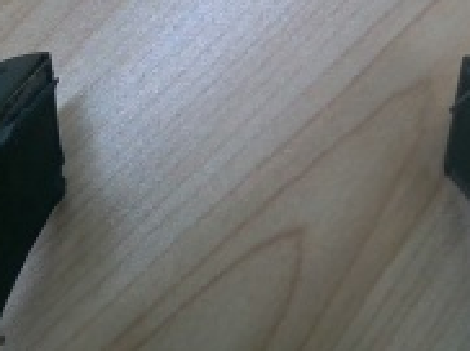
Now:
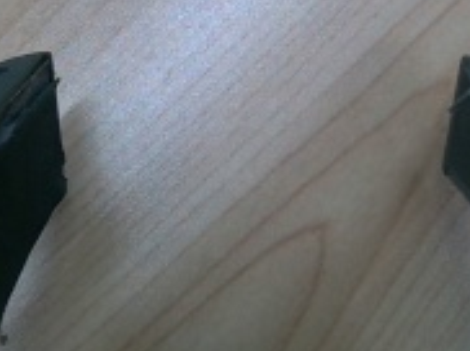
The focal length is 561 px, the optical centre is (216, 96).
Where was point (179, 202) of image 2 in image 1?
[152, 208]
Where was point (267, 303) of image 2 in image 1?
[242, 310]
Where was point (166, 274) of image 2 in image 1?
[139, 282]
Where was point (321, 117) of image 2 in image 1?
[298, 119]
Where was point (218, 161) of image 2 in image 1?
[192, 165]
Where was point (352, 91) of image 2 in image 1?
[330, 92]
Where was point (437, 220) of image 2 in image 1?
[417, 224]
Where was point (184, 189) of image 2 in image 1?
[158, 195]
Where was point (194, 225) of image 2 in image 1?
[168, 232]
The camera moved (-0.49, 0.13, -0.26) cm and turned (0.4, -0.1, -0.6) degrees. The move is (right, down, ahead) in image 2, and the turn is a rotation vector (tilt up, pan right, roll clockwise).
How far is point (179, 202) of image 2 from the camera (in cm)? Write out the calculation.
Same point in image 1: (152, 208)
Lens distortion: small
Corrected for the turn = (152, 208) rotated by (-0.4, 0.1, 0.6) degrees = (152, 211)
Parallax in x = 152 - 179 = -27 px
Pixels from centre = 152 - 216 = -64 px
Depth = (focal length * move right - pixels from centre * move ahead) / parallax = (561 * (-0.49) - (-64) * (-0.26)) / (-27) = (-274.89 - 16.64) / (-27) = -291.53 / (-27) = 10.8 cm
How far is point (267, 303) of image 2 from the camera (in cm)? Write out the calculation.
Same point in image 1: (242, 310)
Lens distortion: small
Corrected for the turn = (242, 310) rotated by (-0.4, 0.1, 0.6) degrees = (241, 315)
Parallax in x = 241 - 267 = -26 px
Pixels from centre = 241 - 216 = 25 px
Depth = (focal length * move right - pixels from centre * move ahead) / parallax = (561 * (-0.49) - 25 * (-0.26)) / (-26) = (-274.89 - (-6.5)) / (-26) = -268.39 / (-26) = 10.3 cm
